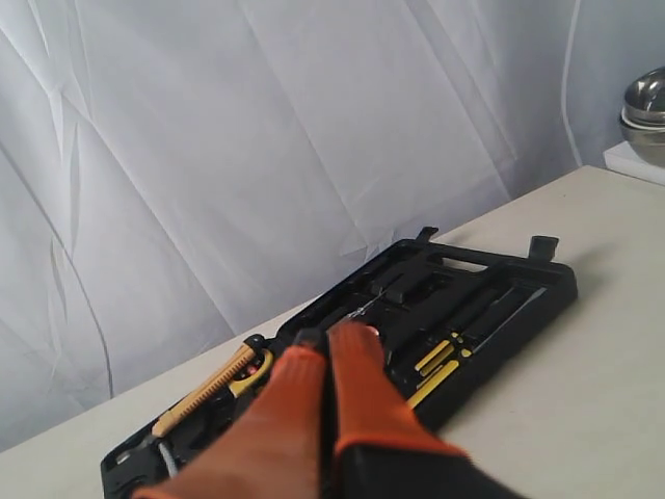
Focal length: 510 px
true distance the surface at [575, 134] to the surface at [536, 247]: 29 cm.
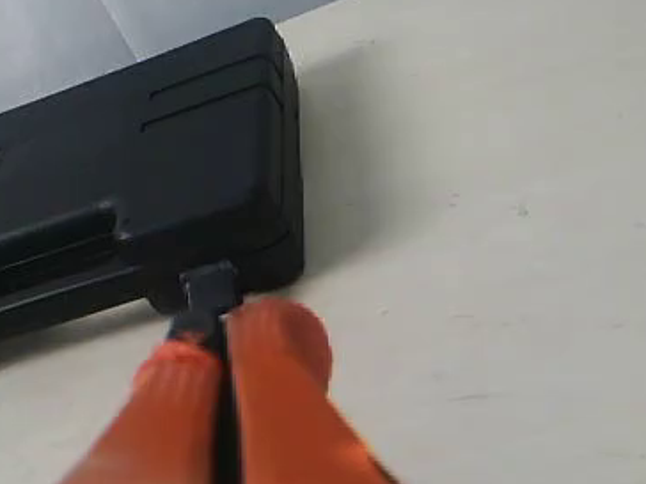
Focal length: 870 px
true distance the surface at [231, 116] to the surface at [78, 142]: 10 cm.
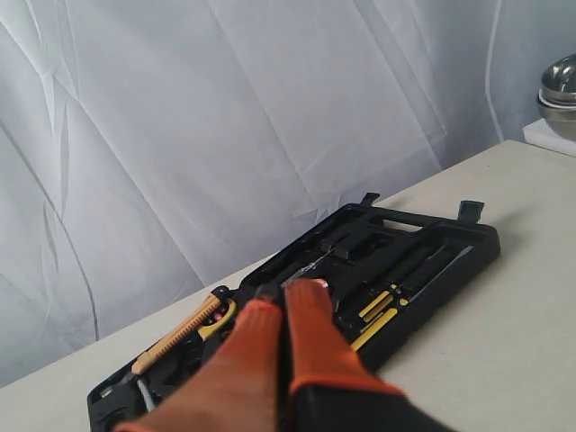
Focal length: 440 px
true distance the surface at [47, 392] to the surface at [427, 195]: 60 cm.
